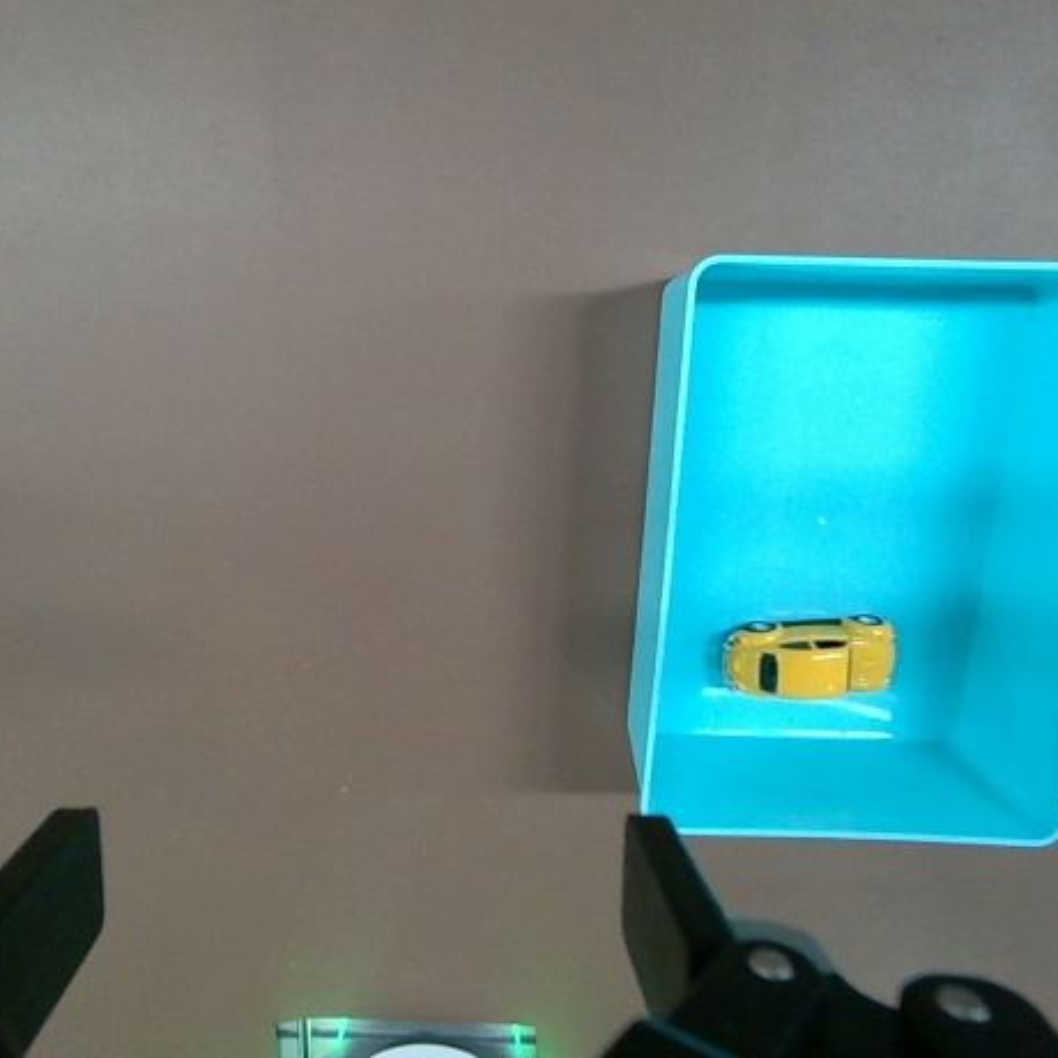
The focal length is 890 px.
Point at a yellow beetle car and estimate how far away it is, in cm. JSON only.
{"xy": [826, 656], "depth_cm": 54.7}
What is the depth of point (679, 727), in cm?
60.3
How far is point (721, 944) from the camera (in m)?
0.113
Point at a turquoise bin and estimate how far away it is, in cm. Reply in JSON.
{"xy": [909, 442], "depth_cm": 54.7}
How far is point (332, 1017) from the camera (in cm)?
67.2
